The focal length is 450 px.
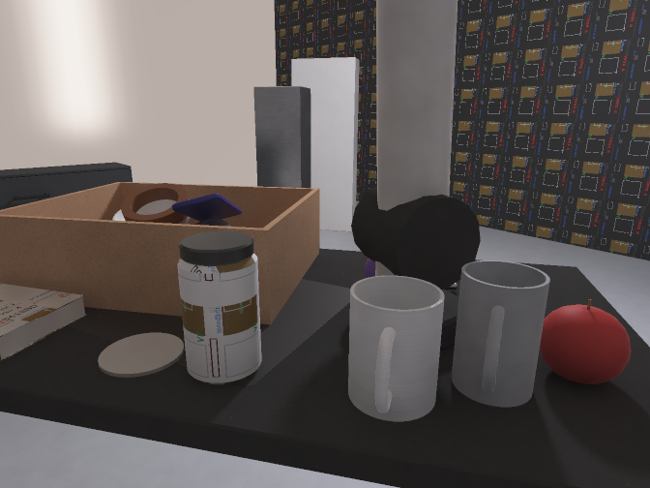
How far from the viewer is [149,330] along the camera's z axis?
0.54 meters

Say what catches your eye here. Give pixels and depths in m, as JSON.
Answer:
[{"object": "mug", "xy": [407, 348], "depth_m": 0.362}]

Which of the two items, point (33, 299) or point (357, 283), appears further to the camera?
point (33, 299)

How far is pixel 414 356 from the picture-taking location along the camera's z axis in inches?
14.38

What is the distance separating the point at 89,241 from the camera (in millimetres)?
568

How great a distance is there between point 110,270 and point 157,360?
174mm

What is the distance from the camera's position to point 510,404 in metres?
0.40

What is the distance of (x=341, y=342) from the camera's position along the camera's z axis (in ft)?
1.68

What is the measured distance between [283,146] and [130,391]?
2.36 m

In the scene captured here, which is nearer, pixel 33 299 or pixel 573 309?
pixel 573 309

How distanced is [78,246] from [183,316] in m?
0.25

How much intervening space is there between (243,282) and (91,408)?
0.18 meters

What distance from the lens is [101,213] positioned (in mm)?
812

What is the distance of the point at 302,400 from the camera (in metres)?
0.41

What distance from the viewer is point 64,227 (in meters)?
0.57

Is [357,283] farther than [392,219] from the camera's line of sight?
No

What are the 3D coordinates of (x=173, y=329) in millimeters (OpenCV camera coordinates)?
(-182, 103, 537)

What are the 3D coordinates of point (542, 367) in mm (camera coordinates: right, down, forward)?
(223, 127, 464)
